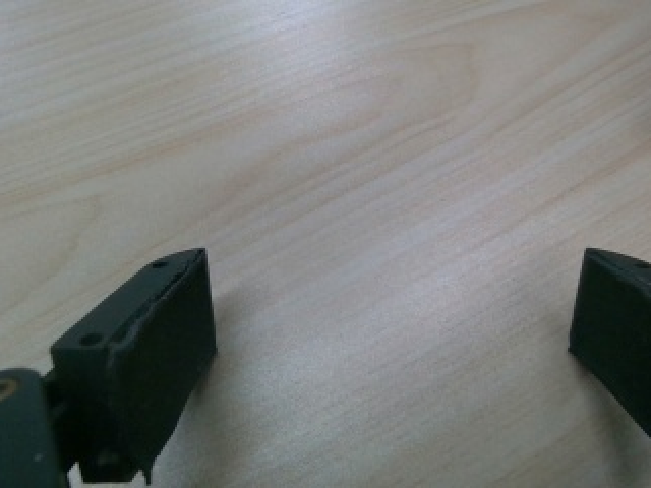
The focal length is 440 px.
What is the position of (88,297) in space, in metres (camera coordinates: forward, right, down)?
(0.112, -0.058, 0.013)

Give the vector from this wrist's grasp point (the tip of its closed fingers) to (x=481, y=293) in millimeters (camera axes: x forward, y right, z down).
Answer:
(-6, 23, 5)

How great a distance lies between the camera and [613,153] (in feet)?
0.41

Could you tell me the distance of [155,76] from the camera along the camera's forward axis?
14.9 centimetres

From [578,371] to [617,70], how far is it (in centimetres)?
10.5

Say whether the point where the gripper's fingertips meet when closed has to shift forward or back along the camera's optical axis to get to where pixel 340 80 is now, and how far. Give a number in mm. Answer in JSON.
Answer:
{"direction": "forward", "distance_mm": 31}

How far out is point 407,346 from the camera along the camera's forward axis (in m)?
0.10

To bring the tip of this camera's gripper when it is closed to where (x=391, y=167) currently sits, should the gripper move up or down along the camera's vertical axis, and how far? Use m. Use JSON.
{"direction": "up", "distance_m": 0.029}

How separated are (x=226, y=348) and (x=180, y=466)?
1.01 inches

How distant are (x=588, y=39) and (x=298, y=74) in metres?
0.10

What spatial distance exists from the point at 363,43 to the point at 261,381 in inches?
4.58

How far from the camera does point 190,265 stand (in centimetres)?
8.4

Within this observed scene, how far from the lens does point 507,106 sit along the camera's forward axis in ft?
0.44

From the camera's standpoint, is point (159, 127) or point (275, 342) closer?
point (275, 342)

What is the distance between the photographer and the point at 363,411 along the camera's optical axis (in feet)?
0.31

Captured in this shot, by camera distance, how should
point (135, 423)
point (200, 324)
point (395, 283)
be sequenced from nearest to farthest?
point (135, 423) < point (200, 324) < point (395, 283)

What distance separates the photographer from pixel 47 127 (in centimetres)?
14.0

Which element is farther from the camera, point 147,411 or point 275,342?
point 275,342

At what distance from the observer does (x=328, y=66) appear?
14.7 centimetres

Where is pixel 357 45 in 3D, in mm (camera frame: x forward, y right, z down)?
(152, 11, -68)

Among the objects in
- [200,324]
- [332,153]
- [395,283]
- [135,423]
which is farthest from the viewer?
[332,153]

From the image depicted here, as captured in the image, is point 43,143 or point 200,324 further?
point 43,143

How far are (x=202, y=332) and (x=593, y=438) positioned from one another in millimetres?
84

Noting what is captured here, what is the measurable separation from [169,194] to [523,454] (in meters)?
0.11

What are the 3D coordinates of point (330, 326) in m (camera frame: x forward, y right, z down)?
(0.105, 0.001, 0.020)

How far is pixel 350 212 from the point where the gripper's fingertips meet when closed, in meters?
0.02

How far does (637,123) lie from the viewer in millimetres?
130
